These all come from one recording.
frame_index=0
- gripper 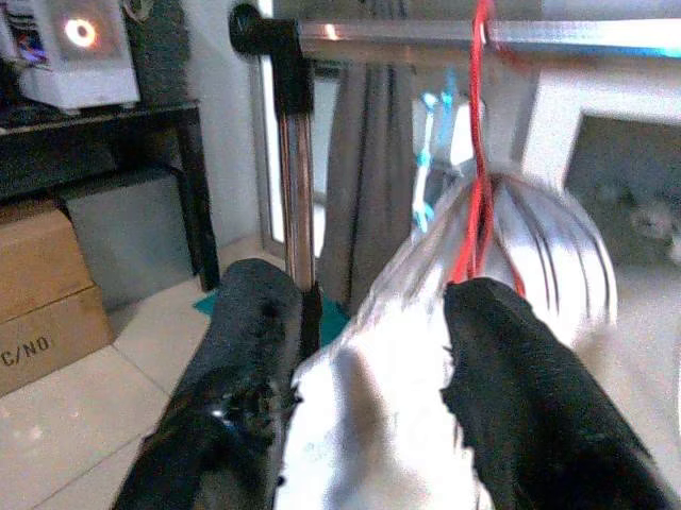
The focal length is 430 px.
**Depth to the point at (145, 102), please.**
~45.5 inches

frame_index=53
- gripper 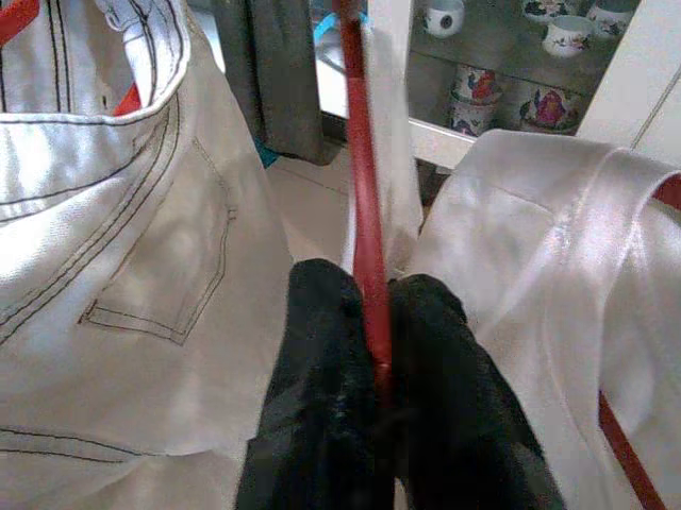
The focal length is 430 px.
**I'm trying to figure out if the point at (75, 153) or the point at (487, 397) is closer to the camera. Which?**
The point at (487, 397)

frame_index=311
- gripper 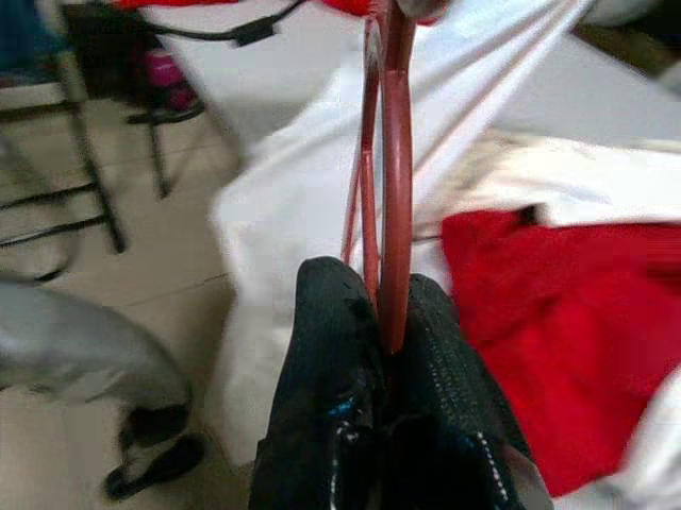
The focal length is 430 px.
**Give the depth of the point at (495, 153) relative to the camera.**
~16.2 inches

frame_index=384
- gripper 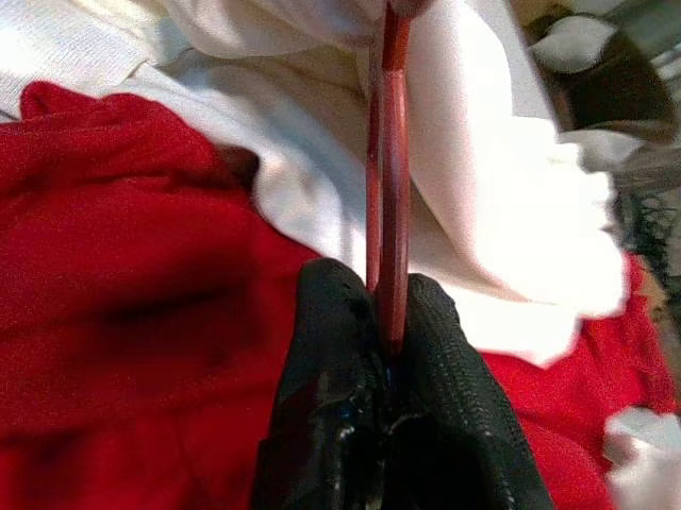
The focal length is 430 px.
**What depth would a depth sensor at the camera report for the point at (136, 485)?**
~3.9 inches

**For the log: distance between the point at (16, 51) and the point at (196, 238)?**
~3.8 inches

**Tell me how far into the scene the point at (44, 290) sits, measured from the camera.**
~3.7 inches

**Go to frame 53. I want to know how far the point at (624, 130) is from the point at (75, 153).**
~22.6 inches

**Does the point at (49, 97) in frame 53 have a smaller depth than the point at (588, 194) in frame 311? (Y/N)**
Y

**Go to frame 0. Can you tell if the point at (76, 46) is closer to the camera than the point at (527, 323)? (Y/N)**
N

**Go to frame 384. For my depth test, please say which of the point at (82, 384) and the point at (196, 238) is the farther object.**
The point at (196, 238)

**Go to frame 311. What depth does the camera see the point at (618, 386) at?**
~10.5 inches

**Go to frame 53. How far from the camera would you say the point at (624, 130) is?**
~20.0 inches

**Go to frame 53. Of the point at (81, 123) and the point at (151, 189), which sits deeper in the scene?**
The point at (151, 189)

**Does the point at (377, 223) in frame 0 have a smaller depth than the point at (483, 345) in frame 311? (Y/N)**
N

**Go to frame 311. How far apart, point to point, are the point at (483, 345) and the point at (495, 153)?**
~8.2 inches

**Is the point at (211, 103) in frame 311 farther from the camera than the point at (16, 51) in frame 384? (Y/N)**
Y

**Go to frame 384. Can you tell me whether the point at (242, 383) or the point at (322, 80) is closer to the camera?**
The point at (242, 383)

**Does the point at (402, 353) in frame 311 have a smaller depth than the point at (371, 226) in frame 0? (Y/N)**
Y

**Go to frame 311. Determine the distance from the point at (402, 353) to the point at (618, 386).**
~10.5 inches

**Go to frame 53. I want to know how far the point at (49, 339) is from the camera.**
~6.6 inches

